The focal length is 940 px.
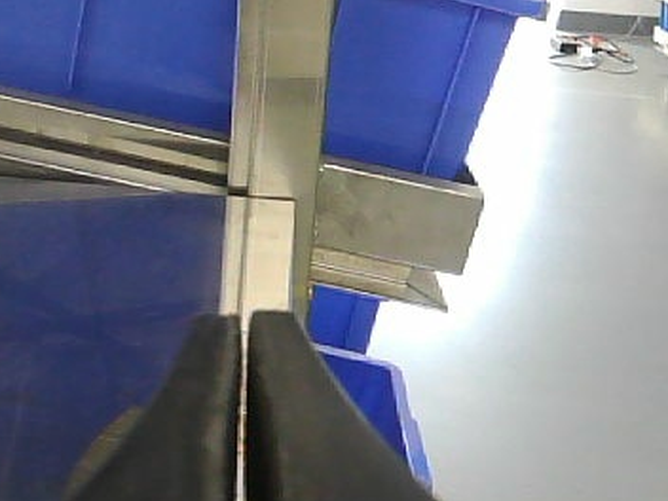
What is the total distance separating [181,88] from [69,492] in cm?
41.4

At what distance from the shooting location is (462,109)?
2.425 ft

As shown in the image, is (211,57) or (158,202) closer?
(158,202)

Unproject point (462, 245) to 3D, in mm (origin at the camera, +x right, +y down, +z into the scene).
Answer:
(97, -4, 734)

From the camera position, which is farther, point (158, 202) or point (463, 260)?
point (463, 260)

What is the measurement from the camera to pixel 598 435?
1837 mm

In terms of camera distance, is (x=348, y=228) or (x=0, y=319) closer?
(x=0, y=319)

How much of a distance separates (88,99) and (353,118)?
21.1 centimetres

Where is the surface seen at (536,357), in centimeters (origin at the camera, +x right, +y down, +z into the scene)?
(41.7, 21.9, 205.3)

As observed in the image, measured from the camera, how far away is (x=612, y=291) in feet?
7.775

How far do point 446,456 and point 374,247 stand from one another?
1.064m

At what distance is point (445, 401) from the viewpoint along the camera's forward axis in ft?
6.140

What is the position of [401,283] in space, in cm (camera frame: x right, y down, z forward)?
(5.4, 2.6, 77.4)

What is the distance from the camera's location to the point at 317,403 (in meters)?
0.097

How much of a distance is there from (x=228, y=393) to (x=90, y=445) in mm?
316

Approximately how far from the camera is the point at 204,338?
11.7 cm

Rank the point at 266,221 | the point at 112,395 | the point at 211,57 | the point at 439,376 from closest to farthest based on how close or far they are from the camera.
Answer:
the point at 112,395 < the point at 266,221 < the point at 211,57 < the point at 439,376

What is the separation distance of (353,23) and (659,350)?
1633 mm

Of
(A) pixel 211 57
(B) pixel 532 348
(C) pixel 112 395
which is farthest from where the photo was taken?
(B) pixel 532 348

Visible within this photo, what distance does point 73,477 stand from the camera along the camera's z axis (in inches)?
14.94

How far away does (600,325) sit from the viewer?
7.249 feet

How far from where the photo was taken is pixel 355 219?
0.724m

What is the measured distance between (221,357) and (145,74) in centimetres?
63.9
